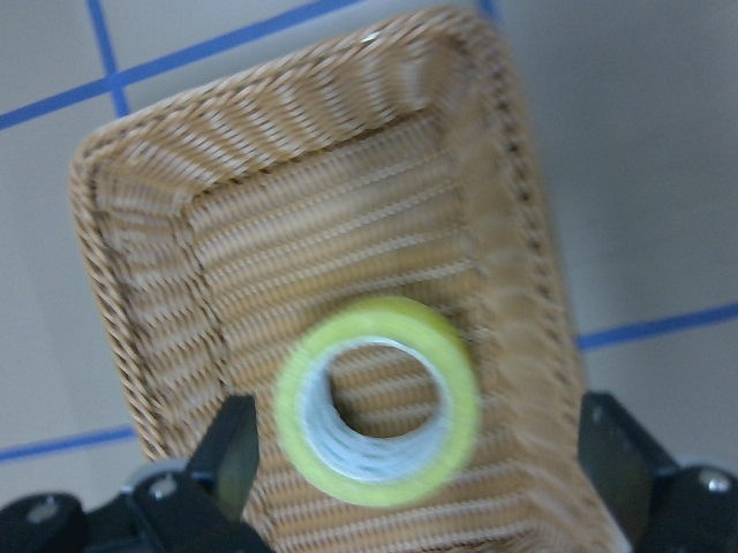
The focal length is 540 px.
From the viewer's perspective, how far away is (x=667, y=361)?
321 mm

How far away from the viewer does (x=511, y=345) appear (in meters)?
0.31

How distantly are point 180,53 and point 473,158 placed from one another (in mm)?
197

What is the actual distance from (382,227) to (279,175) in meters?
0.07

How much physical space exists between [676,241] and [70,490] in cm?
44.6

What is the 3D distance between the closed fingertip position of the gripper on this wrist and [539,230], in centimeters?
13.3

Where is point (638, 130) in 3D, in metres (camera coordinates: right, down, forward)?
(0.147, -0.081, 0.305)

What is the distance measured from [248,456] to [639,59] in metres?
0.29

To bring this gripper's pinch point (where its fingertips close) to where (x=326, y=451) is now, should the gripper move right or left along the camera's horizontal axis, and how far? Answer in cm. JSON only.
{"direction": "left", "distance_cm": 4.1}

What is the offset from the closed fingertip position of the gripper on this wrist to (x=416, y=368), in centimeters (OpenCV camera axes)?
(1.3, 2.0, 17.9)

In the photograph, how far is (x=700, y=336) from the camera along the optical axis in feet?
1.04

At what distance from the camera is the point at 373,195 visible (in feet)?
1.08

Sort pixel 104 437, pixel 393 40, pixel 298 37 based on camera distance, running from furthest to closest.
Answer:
pixel 104 437
pixel 298 37
pixel 393 40

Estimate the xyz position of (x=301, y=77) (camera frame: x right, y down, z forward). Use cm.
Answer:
(-3.7, -9.5, 26.1)

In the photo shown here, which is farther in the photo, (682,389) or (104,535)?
(682,389)

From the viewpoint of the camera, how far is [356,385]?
1.141 ft

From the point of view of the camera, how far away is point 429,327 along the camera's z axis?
0.946ft

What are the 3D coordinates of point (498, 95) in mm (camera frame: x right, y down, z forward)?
(57, -84, 254)

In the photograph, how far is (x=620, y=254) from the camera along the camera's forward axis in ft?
1.04

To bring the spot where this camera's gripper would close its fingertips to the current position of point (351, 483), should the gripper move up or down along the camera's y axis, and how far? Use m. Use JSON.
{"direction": "down", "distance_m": 0.080}

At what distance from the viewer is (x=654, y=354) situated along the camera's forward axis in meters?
0.32

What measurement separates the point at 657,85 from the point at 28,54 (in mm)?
393

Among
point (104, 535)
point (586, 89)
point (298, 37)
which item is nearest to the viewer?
point (104, 535)

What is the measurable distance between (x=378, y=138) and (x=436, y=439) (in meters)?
0.18

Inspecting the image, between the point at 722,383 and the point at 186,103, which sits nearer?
the point at 186,103

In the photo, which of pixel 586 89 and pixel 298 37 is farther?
pixel 298 37

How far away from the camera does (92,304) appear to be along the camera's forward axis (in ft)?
1.22
